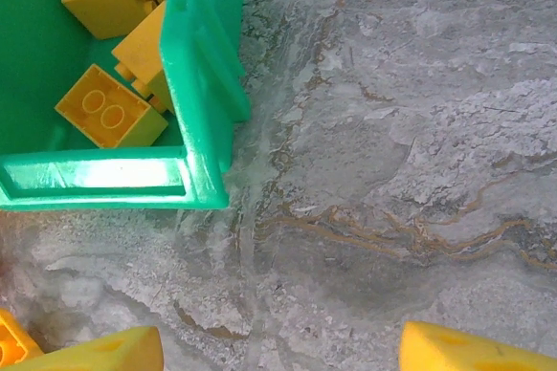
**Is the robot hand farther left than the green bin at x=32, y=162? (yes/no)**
No

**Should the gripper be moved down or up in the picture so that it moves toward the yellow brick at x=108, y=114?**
up

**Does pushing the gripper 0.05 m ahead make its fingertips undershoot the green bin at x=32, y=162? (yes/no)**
Yes

